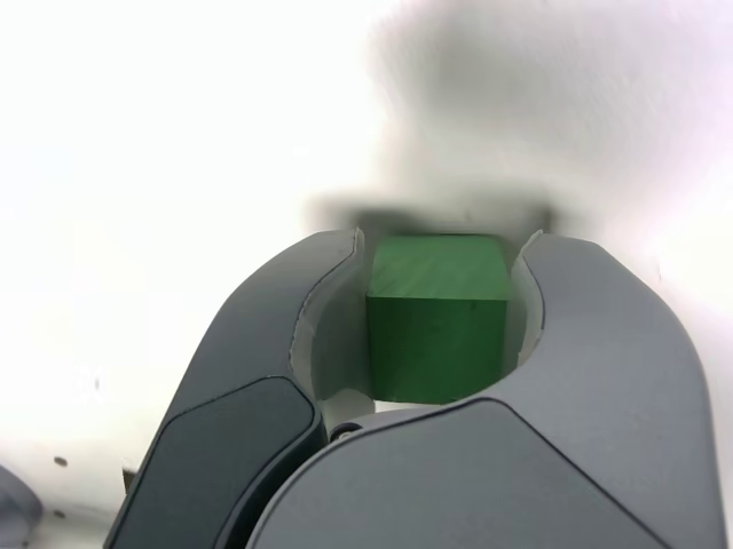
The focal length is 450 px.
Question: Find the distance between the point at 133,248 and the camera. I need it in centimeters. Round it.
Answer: The point at 133,248 sits about 18 cm away.

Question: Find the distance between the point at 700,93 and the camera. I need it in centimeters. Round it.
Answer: The point at 700,93 sits about 12 cm away.

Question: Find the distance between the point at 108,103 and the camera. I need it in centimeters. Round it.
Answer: The point at 108,103 sits about 15 cm away.

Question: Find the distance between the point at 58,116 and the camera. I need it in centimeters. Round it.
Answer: The point at 58,116 sits about 16 cm away.

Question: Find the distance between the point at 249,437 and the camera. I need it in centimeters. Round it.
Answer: The point at 249,437 sits about 7 cm away.

